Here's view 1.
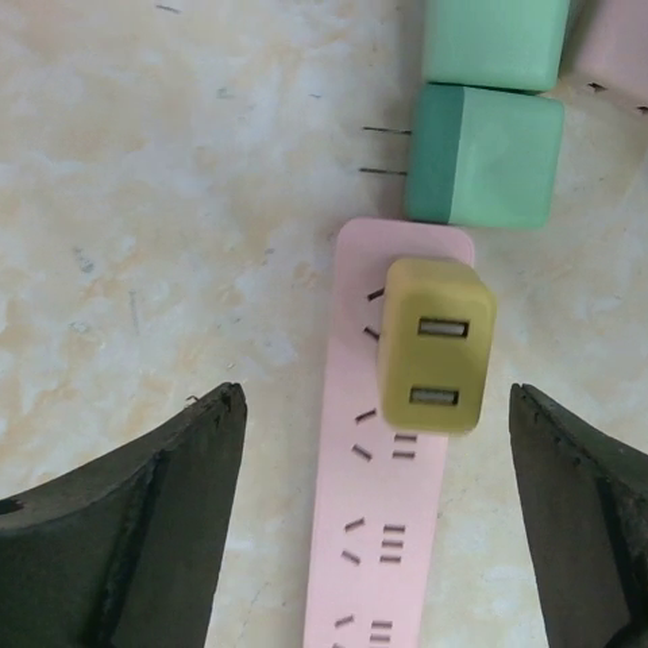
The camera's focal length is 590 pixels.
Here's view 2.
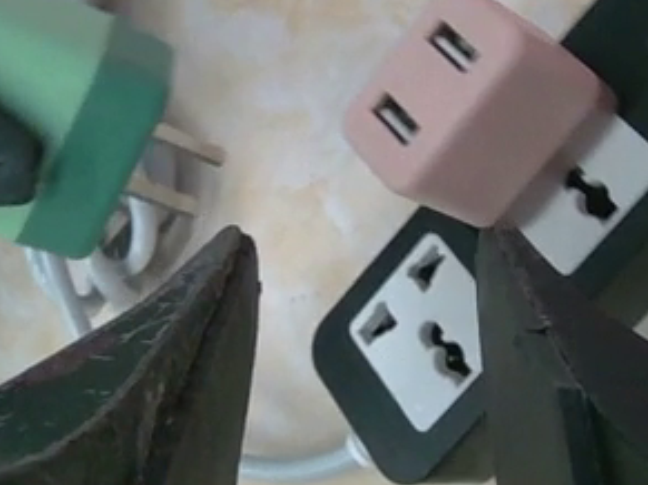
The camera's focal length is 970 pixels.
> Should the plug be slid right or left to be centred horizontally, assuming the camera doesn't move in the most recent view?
left
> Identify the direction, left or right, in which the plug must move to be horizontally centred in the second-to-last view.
left
